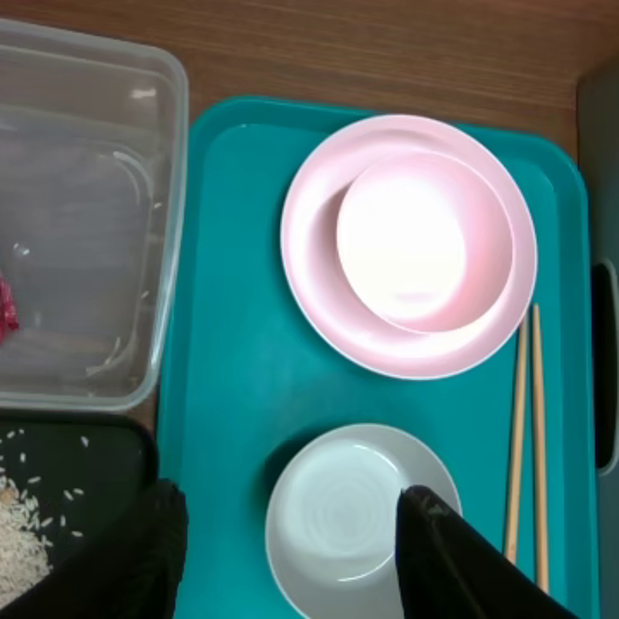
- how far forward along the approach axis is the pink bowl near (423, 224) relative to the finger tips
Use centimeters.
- About 31.5 centimeters.
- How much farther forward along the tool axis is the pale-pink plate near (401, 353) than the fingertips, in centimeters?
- About 25.7 centimeters.
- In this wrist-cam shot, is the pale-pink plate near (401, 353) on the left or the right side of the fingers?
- Right.
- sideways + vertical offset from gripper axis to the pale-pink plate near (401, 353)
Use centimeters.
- 7.3 centimeters to the right; 12.0 centimeters down.
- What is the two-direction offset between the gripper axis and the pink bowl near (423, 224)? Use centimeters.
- 9.3 centimeters to the right; 4.8 centimeters down.
